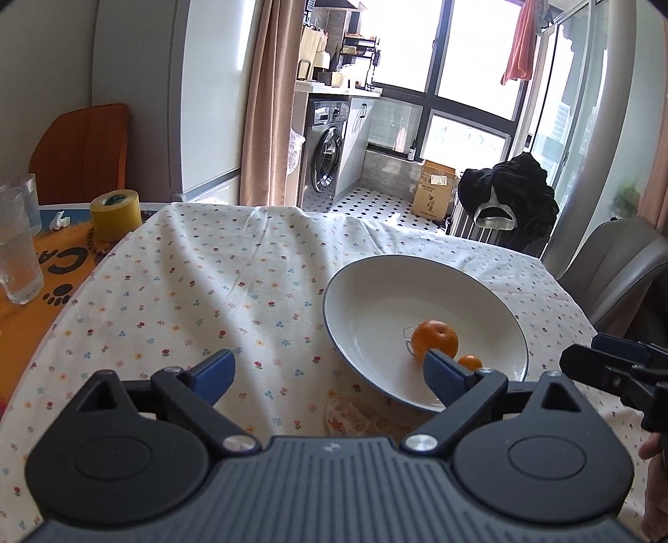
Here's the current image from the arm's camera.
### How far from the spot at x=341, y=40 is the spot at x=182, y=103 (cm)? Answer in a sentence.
The direct distance between the spot at x=182, y=103 and the spot at x=341, y=40 works out to 218.3 cm.

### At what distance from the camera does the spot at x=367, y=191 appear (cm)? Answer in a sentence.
The range from the camera to the spot at x=367, y=191 is 272.9 cm.

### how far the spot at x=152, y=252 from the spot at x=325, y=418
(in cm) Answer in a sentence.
From the spot at x=152, y=252 to the spot at x=325, y=418 it is 28.7 cm.

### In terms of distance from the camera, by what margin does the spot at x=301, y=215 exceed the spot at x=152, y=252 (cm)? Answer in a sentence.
Along the viewing axis, the spot at x=301, y=215 lies beyond the spot at x=152, y=252 by 12.9 cm.

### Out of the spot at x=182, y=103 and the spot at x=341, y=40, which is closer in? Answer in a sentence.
Comparing the spot at x=182, y=103 with the spot at x=341, y=40, the nearer to the camera is the spot at x=182, y=103.

